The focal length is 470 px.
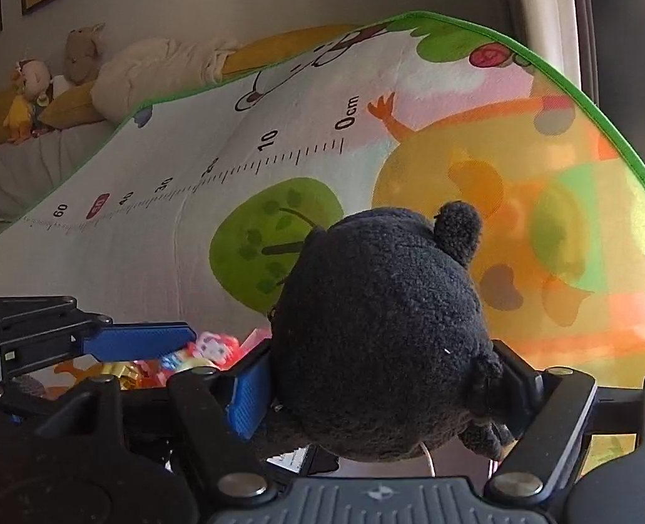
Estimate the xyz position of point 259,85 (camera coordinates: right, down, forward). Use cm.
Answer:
(-10.4, -27.5, 69.4)

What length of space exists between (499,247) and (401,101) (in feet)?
0.562

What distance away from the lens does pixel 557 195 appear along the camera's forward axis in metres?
0.341

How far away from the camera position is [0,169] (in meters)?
1.450

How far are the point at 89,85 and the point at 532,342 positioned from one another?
1390 mm

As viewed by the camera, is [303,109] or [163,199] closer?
[303,109]

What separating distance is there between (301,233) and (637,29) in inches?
28.51

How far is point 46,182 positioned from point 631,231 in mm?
1583

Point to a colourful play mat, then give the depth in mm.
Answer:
(436,166), 383 mm

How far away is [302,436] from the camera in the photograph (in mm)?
121

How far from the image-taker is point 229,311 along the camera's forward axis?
1.570 feet

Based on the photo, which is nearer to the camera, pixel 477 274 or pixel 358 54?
pixel 477 274

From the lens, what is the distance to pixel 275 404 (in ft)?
0.404

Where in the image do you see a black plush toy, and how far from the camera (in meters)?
(380, 334), 0.111 meters

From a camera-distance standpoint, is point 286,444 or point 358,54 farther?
point 358,54

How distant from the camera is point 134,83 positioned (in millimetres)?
1056

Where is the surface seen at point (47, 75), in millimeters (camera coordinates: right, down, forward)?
(-992, -628, 1341)

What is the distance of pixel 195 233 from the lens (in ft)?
1.666

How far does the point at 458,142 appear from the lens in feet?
1.239
